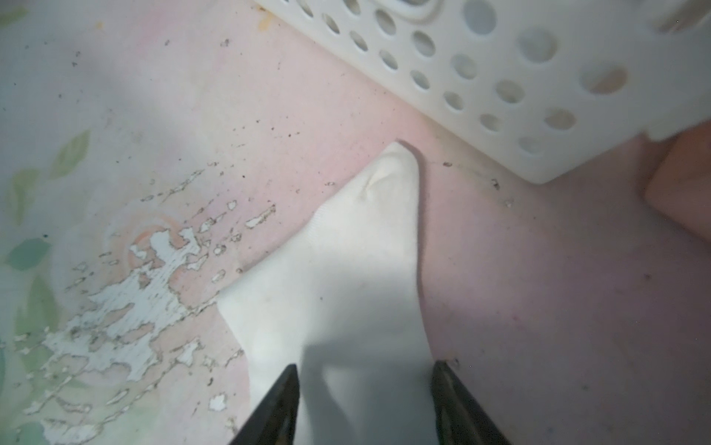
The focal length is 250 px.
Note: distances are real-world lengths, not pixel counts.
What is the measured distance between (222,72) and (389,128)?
0.320 ft

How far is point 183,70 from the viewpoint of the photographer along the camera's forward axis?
139 mm

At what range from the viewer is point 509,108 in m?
0.074

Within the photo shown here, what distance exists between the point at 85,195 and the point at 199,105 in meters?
0.076

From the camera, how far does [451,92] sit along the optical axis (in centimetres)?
8.6

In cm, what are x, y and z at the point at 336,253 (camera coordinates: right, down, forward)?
(-0.9, 1.0, 11.0)

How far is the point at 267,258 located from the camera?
113 millimetres

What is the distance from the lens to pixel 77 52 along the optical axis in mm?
152

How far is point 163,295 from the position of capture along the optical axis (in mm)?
118

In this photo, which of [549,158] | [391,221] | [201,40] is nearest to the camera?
[549,158]

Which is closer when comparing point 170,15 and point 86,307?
point 86,307

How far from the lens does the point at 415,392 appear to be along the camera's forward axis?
0.097 meters

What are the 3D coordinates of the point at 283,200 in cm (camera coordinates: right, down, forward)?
(-3.5, -1.3, 11.7)

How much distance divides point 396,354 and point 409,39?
0.341 feet

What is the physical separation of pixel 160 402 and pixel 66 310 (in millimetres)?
68

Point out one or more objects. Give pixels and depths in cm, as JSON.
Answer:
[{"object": "white sock", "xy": [346, 269], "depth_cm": 10.8}, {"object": "mat", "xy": [538, 289], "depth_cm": 9.7}]

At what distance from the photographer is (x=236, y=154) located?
0.125 meters
